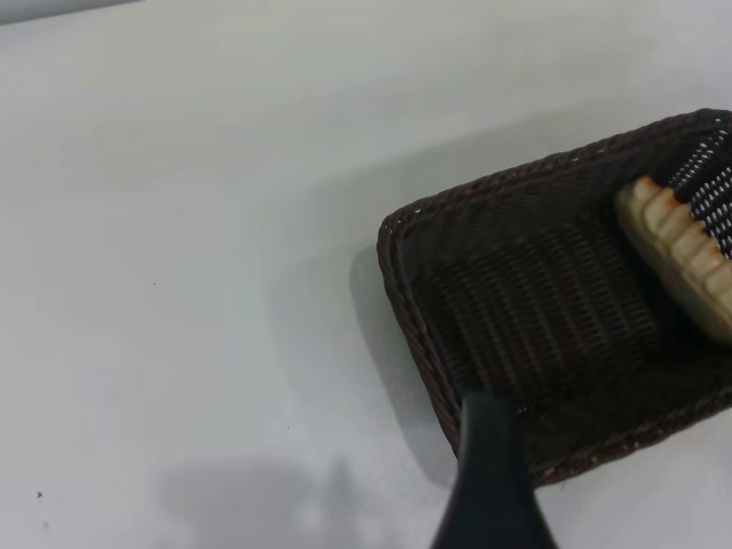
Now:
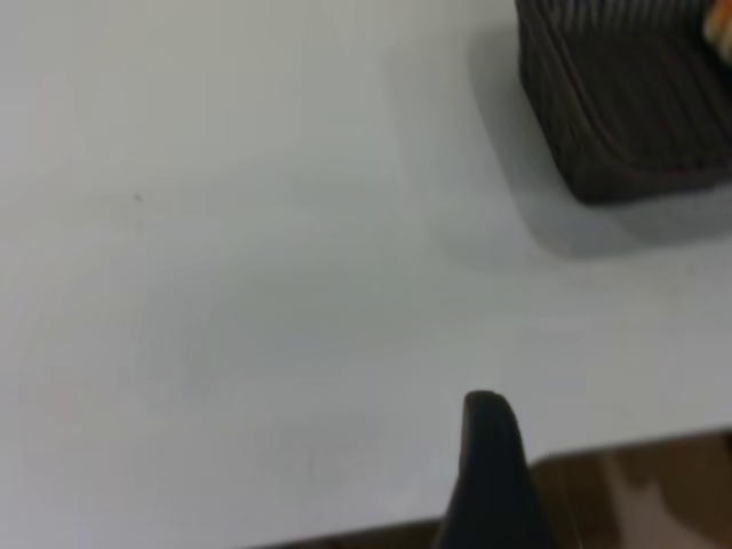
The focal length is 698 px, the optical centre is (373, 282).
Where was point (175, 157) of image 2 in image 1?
[65, 446]
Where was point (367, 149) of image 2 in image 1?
[259, 405]
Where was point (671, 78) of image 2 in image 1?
[537, 298]
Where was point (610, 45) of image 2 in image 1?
[479, 267]
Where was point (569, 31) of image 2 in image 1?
[440, 259]
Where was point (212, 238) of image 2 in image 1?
[114, 534]
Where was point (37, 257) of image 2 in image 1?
out of view
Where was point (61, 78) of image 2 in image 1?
out of view
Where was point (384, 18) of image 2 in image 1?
[262, 248]
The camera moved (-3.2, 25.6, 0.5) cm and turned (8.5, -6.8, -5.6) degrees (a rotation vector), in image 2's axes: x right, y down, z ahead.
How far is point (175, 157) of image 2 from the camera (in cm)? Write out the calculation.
Match in image 1: (65, 446)
Lens distortion: small
With the camera's turn undone = (65, 446) rotated by (-8.5, 6.8, 5.6) degrees = (129, 522)
Disparity in y = 522 - 157 = 365 px
Pixels from centre = 522 - 282 = 240 px
Depth = (focal length * move down - pixels from centre * move ahead) / disparity = (698 * 25.6 - 240 * 0.5) / 365 = (17868.8 - 120) / 365 = 17748.8 / 365 = 48.6 cm
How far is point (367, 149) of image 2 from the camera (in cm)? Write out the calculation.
Match in image 1: (259, 405)
Lens distortion: small
With the camera's turn undone = (259, 405) rotated by (-8.5, 6.8, 5.6) degrees = (323, 505)
Disparity in y = 505 - 149 = 356 px
Pixels from centre = 505 - 282 = 223 px
Depth = (focal length * move down - pixels from centre * move ahead) / disparity = (698 * 25.6 - 223 * 0.5) / 356 = (17868.8 - 111.5) / 356 = 17757.3 / 356 = 49.9 cm
